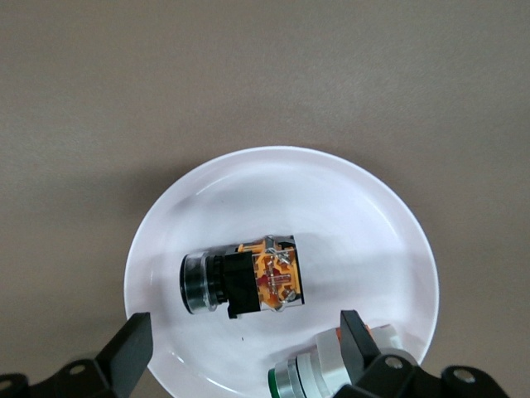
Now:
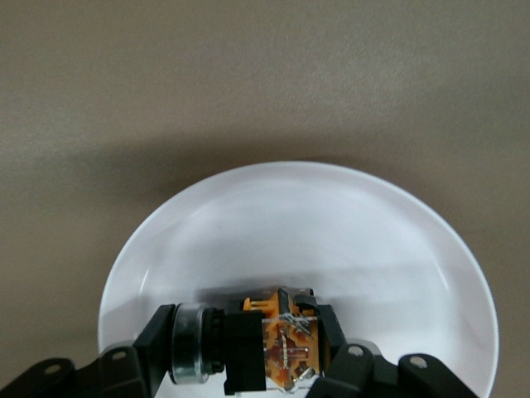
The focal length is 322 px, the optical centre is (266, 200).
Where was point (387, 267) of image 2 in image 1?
[354, 232]
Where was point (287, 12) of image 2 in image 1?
[275, 36]
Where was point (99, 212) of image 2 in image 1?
[126, 189]
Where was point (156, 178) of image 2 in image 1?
[172, 162]
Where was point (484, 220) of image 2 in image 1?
[429, 195]
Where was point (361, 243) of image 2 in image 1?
[333, 213]
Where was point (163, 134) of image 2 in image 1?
[179, 127]
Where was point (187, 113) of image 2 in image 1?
[198, 111]
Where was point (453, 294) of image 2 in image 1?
[405, 254]
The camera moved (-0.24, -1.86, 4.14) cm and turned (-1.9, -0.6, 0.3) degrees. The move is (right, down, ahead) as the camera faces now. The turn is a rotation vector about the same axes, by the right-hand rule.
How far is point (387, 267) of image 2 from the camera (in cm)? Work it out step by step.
Same point in image 1: (354, 232)
Lens distortion: small
Corrected for the turn = (354, 232) rotated by (1.9, 0.6, -0.3) degrees = (358, 221)
Disparity in y = 221 - 267 = -46 px
Pixels from centre = 221 - 200 = 21 px
Depth = (focal length * move down - pixels from centre * move ahead) / disparity = (322 * (-1.86) - 21 * 4.14) / (-46) = (-598.92 - 86.94) / (-46) = -685.86 / (-46) = 14.9 cm
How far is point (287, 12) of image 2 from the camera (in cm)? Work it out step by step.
Same point in image 1: (275, 36)
Lens distortion: small
Corrected for the turn = (275, 36) rotated by (1.9, 0.6, -0.3) degrees = (278, 22)
Disparity in y = 22 - 12 = 10 px
Pixels from centre = 22 - 200 = -178 px
Depth = (focal length * move down - pixels from centre * move ahead) / disparity = (322 * (-1.86) - (-178) * 4.14) / 10 = (-598.92 - (-736.92)) / 10 = 138 / 10 = 13.8 cm
